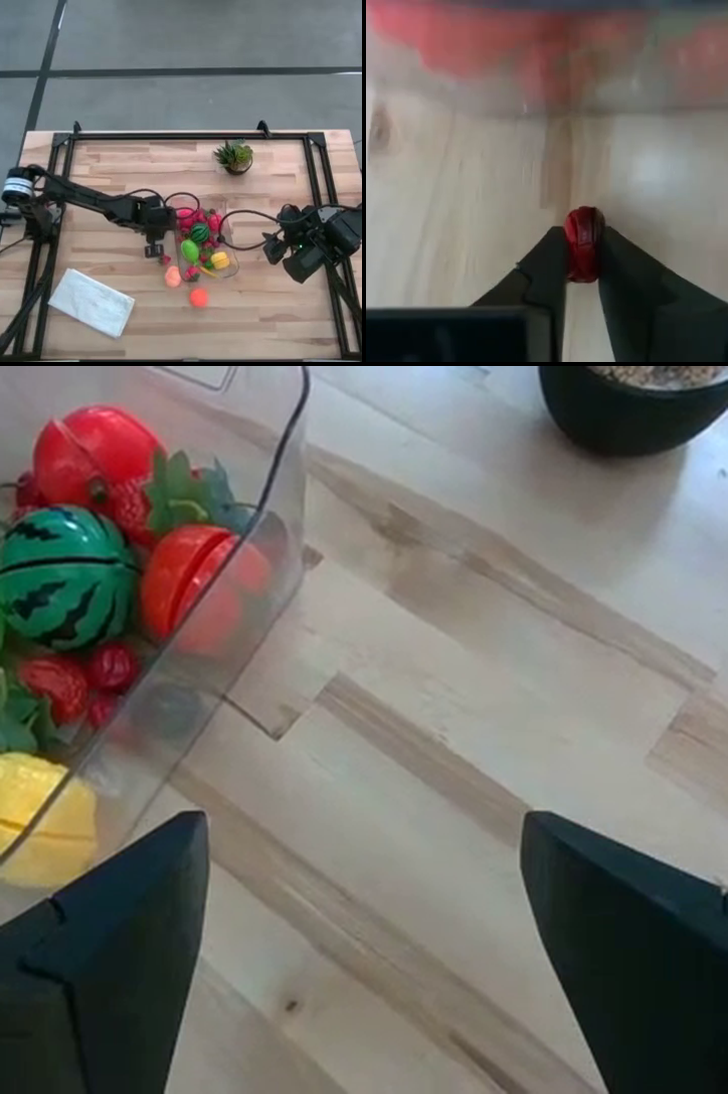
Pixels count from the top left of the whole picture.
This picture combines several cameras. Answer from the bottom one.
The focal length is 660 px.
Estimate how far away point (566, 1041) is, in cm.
24.2
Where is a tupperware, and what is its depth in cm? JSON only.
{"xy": [206, 630], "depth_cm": 24.7}
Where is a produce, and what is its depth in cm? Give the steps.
Position in the image: (61, 575)
Edges: (65, 509), (65, 649)
Size in the image = 649 - 509 = 140 px
Actual size ~ 5.9 cm
Distance = focal length * actual size / size in the image = 660 * 5.9 / 140 = 27.8 cm
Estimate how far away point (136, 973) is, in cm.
7.2
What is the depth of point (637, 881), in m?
0.079
